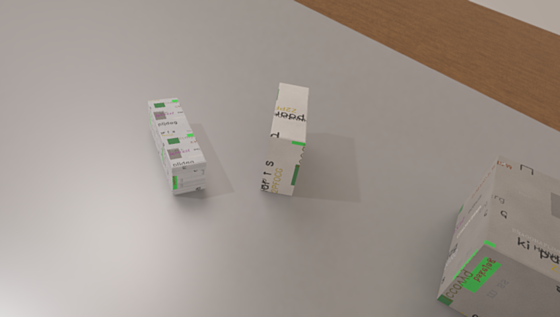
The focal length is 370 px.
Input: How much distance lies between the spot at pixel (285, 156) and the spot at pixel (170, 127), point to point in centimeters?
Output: 10.1
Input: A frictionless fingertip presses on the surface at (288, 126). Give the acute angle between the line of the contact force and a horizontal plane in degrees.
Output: 90
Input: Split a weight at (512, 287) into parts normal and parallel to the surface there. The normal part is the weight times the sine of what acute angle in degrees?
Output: 0
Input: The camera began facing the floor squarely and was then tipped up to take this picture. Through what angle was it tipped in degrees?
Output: 50
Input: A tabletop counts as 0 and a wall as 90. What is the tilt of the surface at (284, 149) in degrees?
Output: 90
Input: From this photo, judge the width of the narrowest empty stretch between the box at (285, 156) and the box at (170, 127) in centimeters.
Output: 4.6
